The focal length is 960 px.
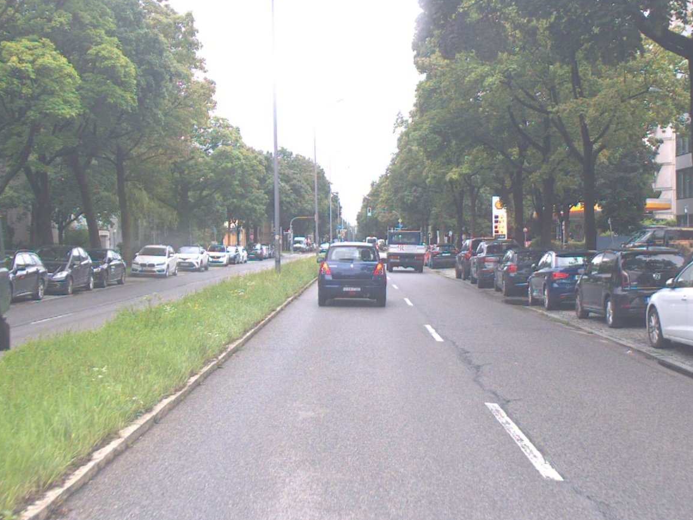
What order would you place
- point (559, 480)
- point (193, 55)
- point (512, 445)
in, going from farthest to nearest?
point (193, 55) > point (512, 445) > point (559, 480)

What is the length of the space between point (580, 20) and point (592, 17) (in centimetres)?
39

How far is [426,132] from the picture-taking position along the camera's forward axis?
36599 mm

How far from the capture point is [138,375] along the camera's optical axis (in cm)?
868

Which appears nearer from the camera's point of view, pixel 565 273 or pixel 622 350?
pixel 622 350

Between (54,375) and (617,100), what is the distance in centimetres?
2088

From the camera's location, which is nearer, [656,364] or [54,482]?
[54,482]

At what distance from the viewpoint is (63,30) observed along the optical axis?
33.3 metres

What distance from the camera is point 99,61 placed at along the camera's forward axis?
38.7 metres

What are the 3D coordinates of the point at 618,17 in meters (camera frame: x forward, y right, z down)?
(17.14, 4.88, -4.16)

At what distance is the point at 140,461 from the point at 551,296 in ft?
57.5

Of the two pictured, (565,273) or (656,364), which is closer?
(656,364)

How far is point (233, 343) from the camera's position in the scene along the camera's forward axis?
541 inches

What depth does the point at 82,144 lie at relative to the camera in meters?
41.0

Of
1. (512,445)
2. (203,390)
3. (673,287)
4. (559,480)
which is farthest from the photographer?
(673,287)

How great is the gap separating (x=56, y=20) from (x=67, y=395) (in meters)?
28.9

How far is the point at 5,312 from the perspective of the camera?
40.4ft

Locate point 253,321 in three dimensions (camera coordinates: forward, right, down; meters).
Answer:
(16.36, -1.57, 0.99)

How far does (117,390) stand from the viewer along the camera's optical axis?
7771mm

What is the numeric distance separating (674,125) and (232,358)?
78.8ft

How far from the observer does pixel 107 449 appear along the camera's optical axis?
22.5 ft

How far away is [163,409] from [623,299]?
11.5 metres

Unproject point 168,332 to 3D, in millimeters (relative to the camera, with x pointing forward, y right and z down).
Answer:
(12319, -2251, 880)
